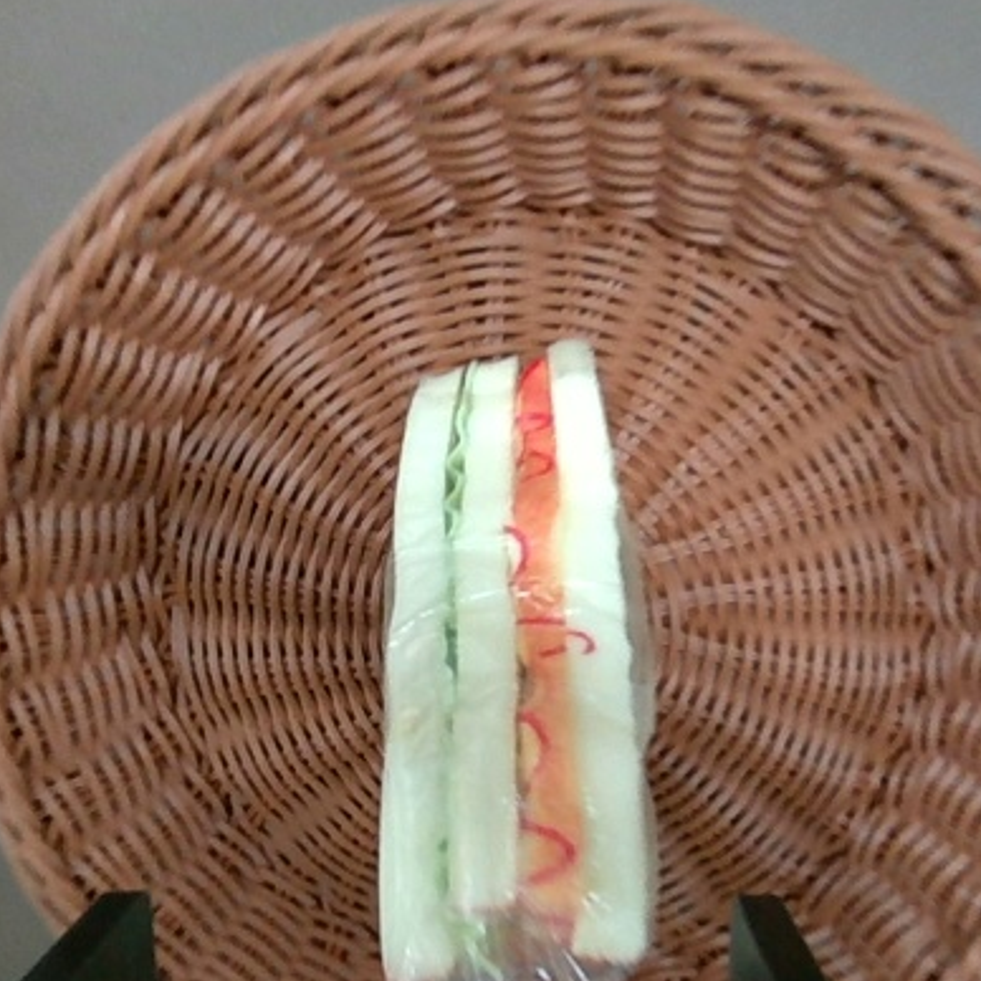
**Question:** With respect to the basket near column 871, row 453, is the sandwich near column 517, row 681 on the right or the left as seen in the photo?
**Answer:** left

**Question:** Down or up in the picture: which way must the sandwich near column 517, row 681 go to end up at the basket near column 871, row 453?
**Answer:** up

